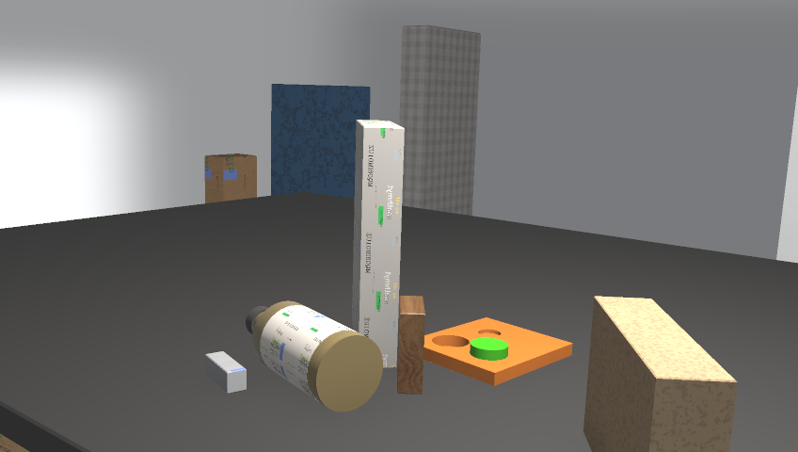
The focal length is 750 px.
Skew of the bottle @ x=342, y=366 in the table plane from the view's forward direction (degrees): 37
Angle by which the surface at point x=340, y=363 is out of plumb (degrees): 0
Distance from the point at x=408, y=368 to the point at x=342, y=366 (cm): 7.3
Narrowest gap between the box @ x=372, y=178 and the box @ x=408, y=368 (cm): 0.4
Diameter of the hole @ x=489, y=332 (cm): 2.4
